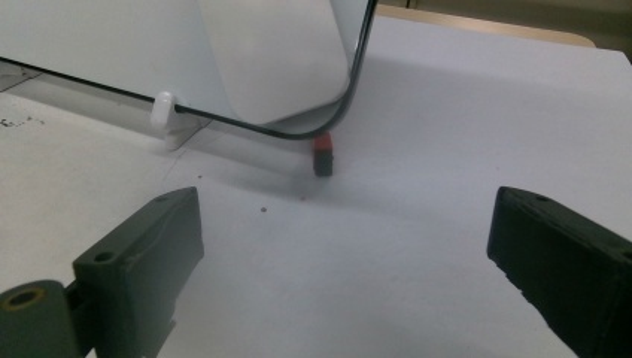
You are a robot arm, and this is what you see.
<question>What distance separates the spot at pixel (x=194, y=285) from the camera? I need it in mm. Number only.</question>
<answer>145</answer>
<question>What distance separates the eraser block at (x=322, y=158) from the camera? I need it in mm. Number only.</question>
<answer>186</answer>
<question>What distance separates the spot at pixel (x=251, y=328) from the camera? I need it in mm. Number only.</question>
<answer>133</answer>
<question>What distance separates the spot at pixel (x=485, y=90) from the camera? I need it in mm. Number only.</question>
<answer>265</answer>
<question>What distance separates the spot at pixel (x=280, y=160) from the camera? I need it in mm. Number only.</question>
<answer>203</answer>
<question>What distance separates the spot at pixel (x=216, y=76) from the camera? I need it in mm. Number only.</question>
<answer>184</answer>
